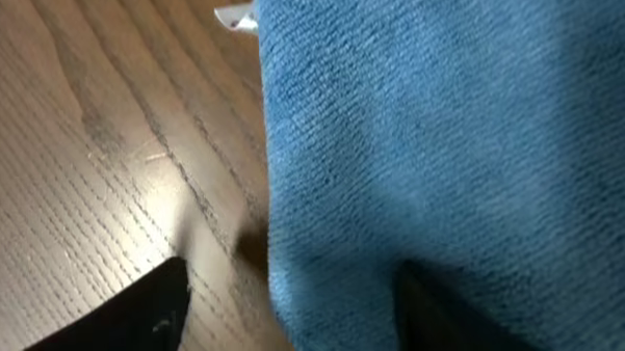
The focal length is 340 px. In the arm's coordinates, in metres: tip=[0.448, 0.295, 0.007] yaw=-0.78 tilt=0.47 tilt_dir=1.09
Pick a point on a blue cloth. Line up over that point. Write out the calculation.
Blue cloth: at (445, 79)
Where the gripper would land: (290, 281)
Error right in the picture ~ 0.043 m
Error up in the picture ~ 0.058 m
Picture right, in the arm's axes = (cos(yaw), sin(yaw)) = (cos(-0.78), sin(-0.78)) = (0.711, -0.703)
Picture up, in the arm's axes = (-sin(yaw), cos(yaw)) = (0.703, 0.711)
Move = error right * picture right + error up * picture up = 0.043 * (0.711, -0.703) + 0.058 * (0.703, 0.711) = (0.071, 0.011) m
Target = tip + move = (0.448, 0.295) + (0.071, 0.011) = (0.519, 0.306) m
Length of the move = sqrt(0.071**2 + 0.011**2) = 0.072 m
Already lined up (within 0.02 m)? 0.072 >= 0.02, so no
